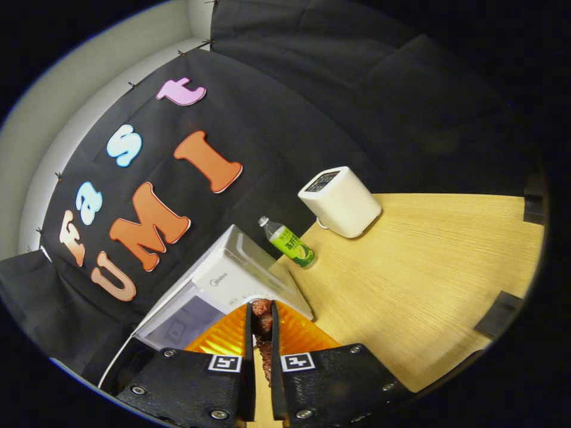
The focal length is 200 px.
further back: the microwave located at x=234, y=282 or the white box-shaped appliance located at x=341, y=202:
the white box-shaped appliance
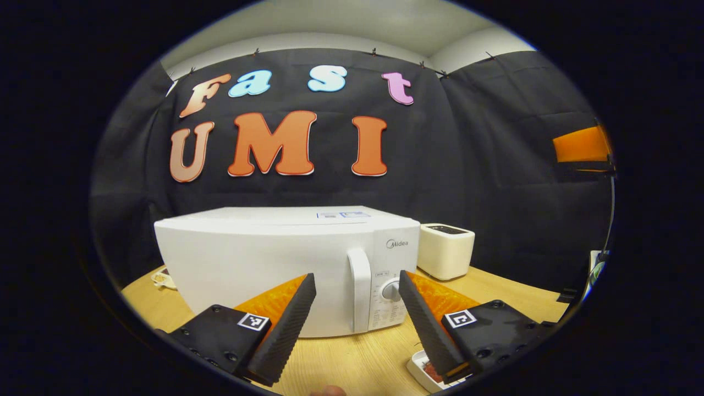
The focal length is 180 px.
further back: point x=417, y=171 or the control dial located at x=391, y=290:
point x=417, y=171
